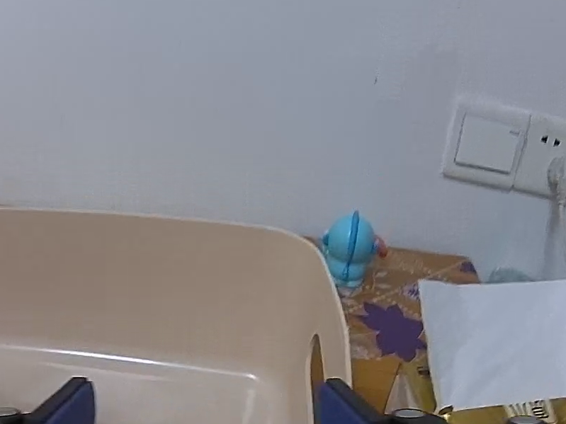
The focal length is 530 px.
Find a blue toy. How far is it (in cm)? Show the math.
Position in the image: (351, 243)
Endpoints: (329, 229), (366, 266)
Apparent size = √((366 − 329)² + (266 − 229)²) = 52 px
Actual size ≈ 4.9 cm
Depth = focal length × actual size / apparent size = 530 × 4.9 / 52 = 49.9 cm
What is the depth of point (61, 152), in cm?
57.2
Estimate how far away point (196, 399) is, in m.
0.35
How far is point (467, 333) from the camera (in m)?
0.29
